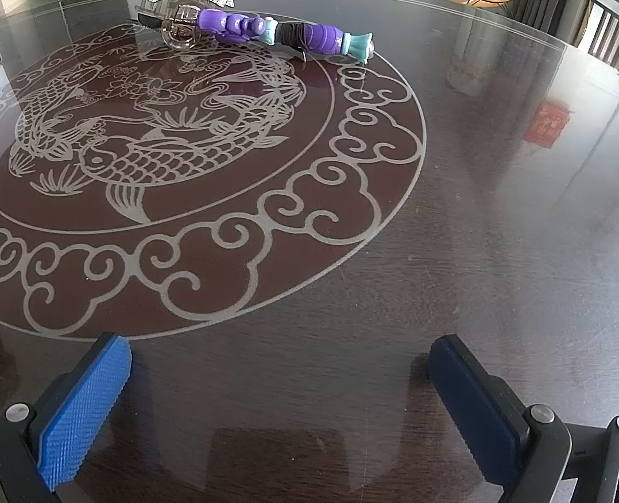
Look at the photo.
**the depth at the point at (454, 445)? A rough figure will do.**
Approximately 10 cm

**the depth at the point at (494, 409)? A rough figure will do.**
Approximately 7 cm

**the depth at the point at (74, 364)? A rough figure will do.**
Approximately 10 cm

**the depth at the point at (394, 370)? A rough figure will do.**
Approximately 12 cm

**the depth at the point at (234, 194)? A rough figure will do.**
Approximately 15 cm

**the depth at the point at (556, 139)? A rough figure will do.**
Approximately 21 cm

